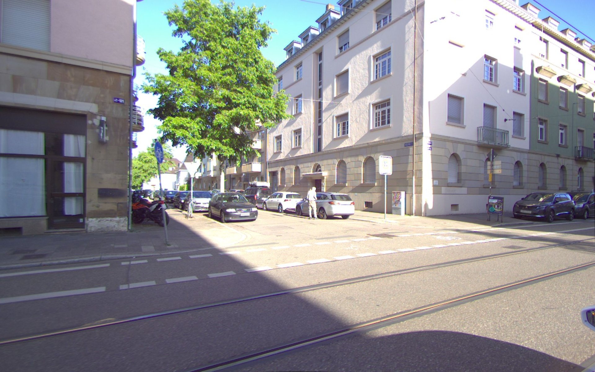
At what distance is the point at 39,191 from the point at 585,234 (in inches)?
713

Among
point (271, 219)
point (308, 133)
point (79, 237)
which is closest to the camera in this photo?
point (79, 237)

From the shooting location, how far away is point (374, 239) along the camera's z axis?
9.23m

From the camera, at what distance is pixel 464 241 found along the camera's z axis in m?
9.02

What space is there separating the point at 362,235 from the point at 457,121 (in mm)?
13667

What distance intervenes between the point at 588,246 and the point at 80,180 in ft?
49.6

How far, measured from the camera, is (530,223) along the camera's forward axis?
14.5 meters

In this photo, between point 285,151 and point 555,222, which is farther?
point 285,151

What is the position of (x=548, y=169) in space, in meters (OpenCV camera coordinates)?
(21.36, -1.56, 26.22)

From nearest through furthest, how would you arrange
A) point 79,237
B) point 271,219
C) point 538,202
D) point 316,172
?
1. point 79,237
2. point 271,219
3. point 538,202
4. point 316,172

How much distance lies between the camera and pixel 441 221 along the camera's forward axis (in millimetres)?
14446

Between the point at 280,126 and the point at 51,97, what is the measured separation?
25.3 metres

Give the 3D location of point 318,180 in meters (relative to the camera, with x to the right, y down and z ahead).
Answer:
(1.73, -0.67, 27.86)

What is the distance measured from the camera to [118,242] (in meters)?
8.05

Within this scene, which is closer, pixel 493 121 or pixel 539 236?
pixel 539 236

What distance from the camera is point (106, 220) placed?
9.97 metres

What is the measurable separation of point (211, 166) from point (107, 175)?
47620 mm

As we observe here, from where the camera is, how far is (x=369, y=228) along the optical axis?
38.7 feet

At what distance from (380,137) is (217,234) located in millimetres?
14018

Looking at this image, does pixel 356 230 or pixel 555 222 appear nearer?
pixel 356 230

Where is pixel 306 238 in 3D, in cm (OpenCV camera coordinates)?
(19, 146, 923)

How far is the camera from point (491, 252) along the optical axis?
24.4 feet

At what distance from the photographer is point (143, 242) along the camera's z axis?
8185mm
